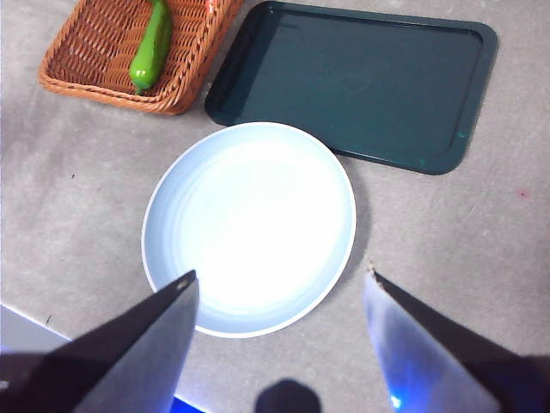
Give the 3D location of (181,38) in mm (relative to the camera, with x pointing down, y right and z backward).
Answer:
(-202, -121, -471)

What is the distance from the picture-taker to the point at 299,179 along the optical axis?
1.227ft

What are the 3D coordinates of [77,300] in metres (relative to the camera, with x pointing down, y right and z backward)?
(0.095, -0.204, -0.389)

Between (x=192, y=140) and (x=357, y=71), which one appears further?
(x=192, y=140)

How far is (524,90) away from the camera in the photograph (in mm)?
348

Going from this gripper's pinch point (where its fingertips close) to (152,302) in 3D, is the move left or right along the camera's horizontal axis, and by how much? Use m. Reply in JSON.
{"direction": "left", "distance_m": 0.034}

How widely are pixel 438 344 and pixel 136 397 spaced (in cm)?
6.7

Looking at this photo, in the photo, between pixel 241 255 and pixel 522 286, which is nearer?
pixel 522 286

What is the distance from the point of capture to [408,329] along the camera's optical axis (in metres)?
0.097

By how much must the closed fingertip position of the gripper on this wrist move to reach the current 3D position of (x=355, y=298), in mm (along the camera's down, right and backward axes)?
(52, 61, -189)

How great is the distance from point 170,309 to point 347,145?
294 mm

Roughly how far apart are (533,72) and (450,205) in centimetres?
14.9

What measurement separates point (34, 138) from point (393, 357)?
524 mm

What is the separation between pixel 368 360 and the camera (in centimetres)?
30.4

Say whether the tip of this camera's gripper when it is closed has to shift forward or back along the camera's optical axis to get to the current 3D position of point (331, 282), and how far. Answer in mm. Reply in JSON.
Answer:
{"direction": "forward", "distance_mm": 172}

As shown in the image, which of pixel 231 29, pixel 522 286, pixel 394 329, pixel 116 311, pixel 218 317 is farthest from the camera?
pixel 231 29

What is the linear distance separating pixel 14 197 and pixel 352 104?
40.4cm

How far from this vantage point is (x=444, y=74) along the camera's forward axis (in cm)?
37.0

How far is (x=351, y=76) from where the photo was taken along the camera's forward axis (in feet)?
1.303

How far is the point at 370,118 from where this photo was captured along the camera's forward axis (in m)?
0.374

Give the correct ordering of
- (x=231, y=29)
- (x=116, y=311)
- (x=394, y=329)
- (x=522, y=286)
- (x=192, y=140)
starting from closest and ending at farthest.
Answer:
(x=394, y=329) → (x=522, y=286) → (x=116, y=311) → (x=192, y=140) → (x=231, y=29)

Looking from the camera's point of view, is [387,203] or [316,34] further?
[316,34]

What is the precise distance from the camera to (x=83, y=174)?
0.445 m

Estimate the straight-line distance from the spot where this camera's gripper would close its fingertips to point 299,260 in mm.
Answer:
214

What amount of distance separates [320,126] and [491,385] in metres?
0.337

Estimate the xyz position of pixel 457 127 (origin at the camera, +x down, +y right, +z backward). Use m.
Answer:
(-0.068, 0.155, -0.344)

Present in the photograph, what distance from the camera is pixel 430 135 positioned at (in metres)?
0.352
